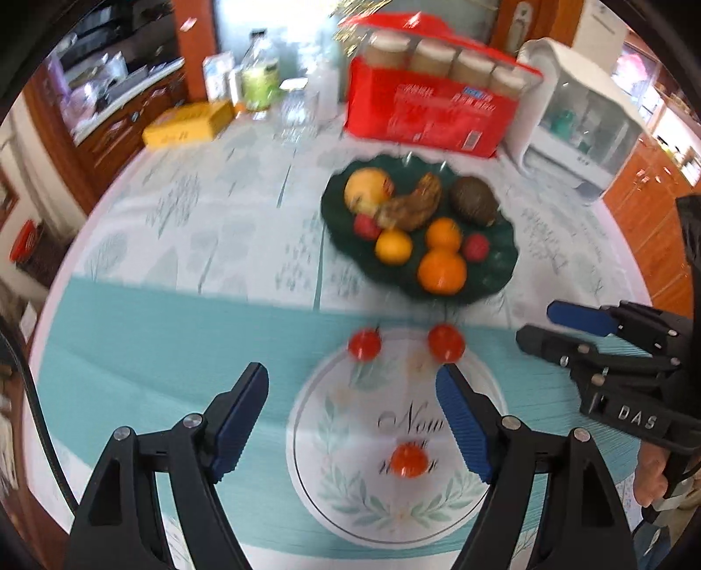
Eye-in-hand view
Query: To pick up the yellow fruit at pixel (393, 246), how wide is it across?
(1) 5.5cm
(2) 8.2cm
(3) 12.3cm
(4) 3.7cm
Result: 4
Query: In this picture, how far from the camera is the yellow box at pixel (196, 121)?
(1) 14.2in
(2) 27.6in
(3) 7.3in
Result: 1
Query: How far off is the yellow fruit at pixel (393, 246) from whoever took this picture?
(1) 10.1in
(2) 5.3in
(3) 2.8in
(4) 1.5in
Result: 1
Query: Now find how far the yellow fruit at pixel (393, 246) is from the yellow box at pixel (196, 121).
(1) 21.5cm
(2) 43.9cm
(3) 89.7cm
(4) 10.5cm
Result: 2
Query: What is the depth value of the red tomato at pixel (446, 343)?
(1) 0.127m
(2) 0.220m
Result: 2
